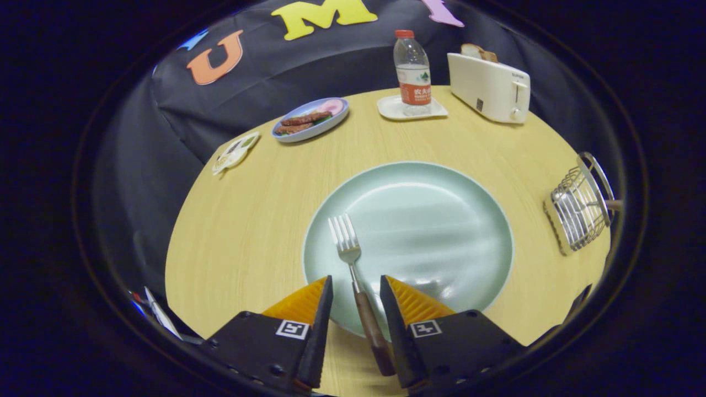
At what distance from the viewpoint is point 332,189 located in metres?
0.24

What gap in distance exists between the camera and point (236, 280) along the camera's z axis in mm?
180

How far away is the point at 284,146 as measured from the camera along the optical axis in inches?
14.29

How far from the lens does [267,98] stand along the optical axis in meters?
0.52

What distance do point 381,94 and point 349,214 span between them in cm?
45.0

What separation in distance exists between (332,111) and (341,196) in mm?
321

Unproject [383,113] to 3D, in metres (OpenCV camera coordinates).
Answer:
(0.054, -0.215, 0.328)

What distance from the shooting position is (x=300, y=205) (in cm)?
23.7

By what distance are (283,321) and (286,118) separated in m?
0.51

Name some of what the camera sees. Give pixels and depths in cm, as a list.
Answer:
- plate (440,231): 16.4 cm
- fork (355,275): 14.8 cm

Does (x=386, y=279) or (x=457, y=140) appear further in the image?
(x=457, y=140)

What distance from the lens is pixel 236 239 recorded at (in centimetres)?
22.7

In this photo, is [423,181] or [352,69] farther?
[352,69]

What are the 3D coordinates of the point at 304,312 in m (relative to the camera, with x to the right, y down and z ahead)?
(-0.032, 0.077, 0.084)

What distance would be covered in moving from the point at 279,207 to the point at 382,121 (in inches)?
10.75

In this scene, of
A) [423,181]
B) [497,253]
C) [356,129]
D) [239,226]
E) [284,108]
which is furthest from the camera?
[284,108]

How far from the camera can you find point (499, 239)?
131mm

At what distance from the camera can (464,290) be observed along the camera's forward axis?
0.12 metres
